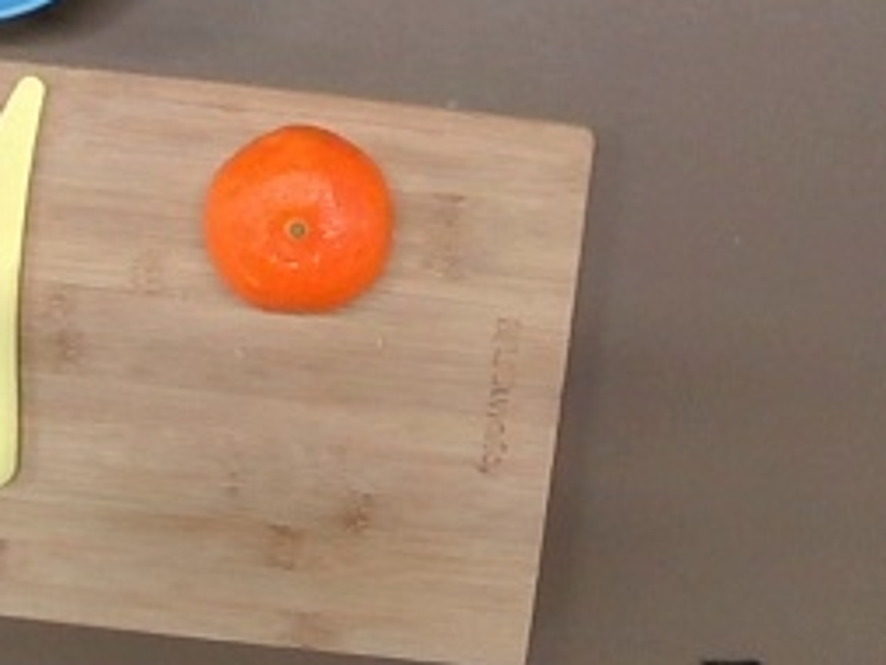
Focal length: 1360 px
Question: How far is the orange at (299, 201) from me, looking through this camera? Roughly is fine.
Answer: It's about 51 cm away.

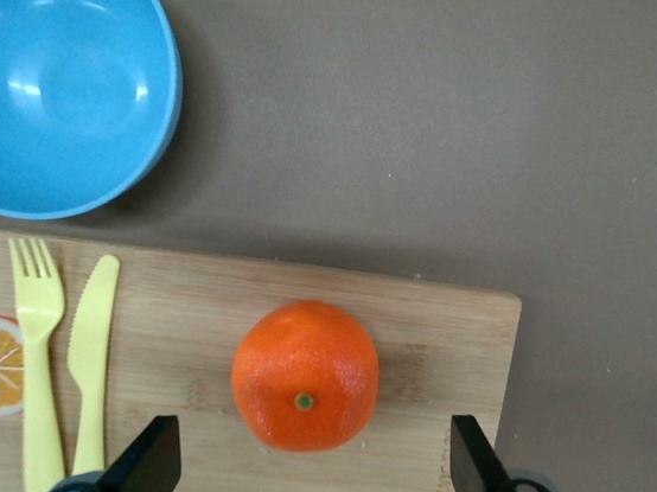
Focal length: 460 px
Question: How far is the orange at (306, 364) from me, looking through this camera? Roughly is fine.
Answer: It's about 21 cm away.

